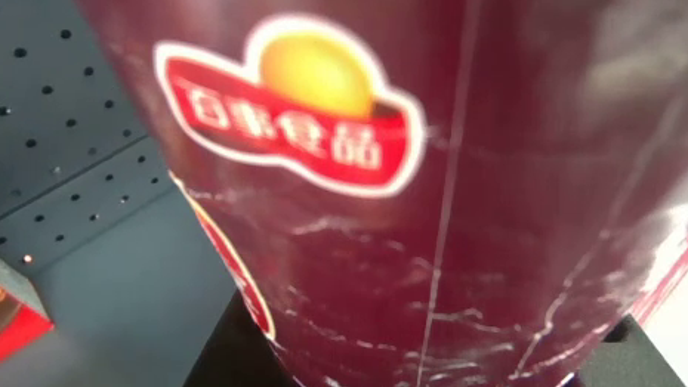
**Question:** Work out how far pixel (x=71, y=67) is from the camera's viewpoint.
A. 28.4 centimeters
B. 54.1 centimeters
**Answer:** A

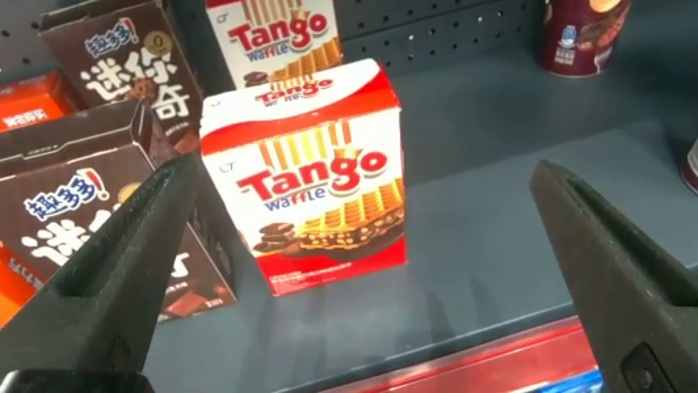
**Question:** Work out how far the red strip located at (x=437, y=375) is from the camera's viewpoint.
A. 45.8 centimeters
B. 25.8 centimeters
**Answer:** B

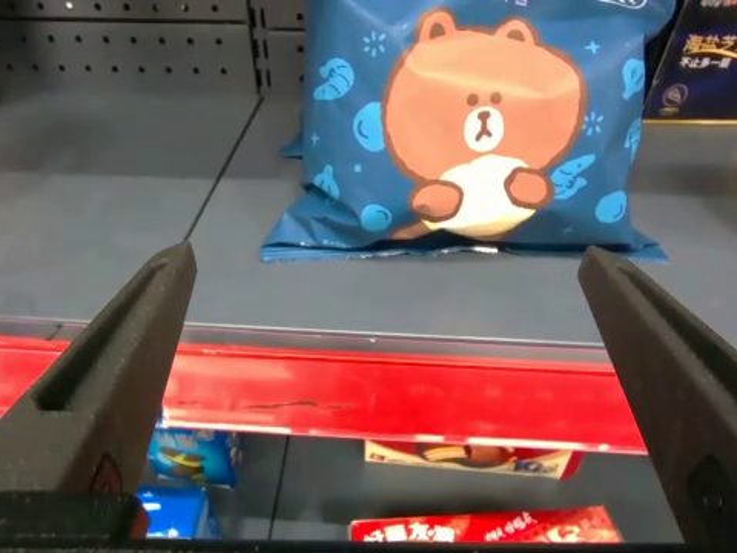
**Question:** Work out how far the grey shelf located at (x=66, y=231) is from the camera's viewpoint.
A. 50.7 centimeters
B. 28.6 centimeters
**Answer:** B

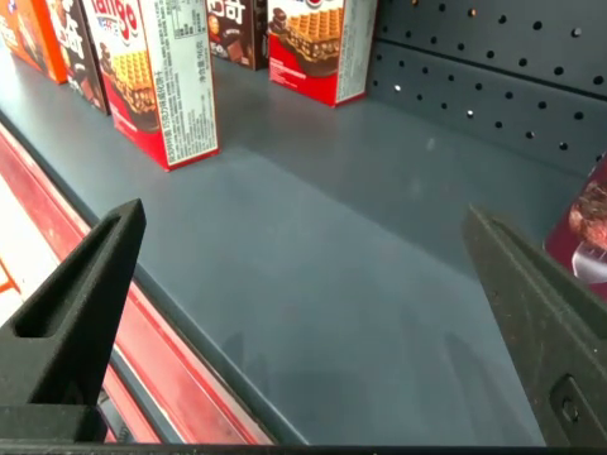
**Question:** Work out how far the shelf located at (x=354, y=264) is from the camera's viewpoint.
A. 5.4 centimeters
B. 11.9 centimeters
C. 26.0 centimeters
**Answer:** C

